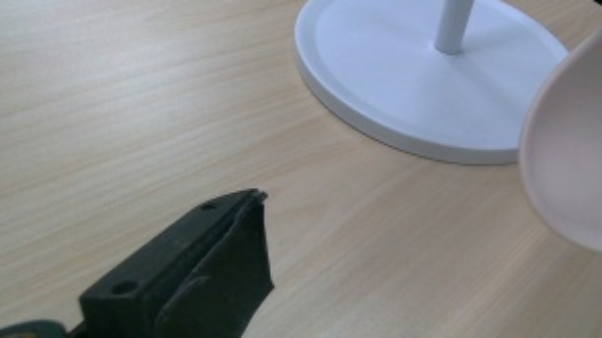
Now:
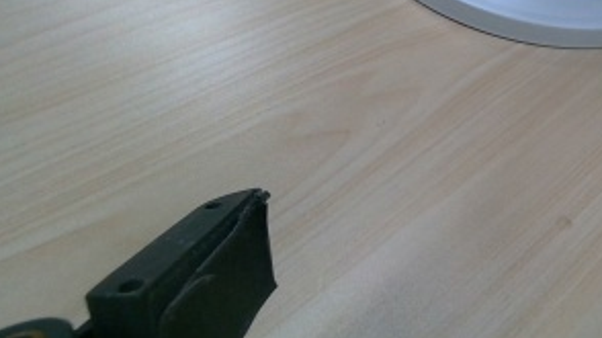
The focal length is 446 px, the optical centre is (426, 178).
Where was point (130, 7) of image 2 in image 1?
[42, 110]
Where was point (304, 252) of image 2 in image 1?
out of view
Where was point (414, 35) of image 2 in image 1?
[328, 149]
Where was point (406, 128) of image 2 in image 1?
[308, 246]
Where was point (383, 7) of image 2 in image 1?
[302, 118]
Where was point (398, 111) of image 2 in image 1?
[302, 229]
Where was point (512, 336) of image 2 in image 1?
out of view
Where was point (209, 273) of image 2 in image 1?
on the gripper
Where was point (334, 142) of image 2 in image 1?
hidden
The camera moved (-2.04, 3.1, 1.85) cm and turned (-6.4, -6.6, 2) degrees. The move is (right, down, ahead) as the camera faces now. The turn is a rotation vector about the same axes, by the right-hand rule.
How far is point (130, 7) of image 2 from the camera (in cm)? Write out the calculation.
In image 1: (42, 110)
Lens distortion: small
Corrected for the turn = (42, 110) rotated by (6.4, 6.6, -2) degrees = (114, 78)
Disparity in y = 78 − 7 = 71 px
Pixels from centre = 78 − 178 = -100 px
Depth = (focal length × move down − pixels from centre × move ahead) ÷ disparity = (446 × 3.1 − (-100) × 1.85) ÷ 71 = (1382.6 − (-185)) ÷ 71 = 1567.6 ÷ 71 = 22.1 cm
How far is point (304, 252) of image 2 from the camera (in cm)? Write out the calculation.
In image 1: out of view, so can't triangulate
Estimated depth ≈ 15.3 cm
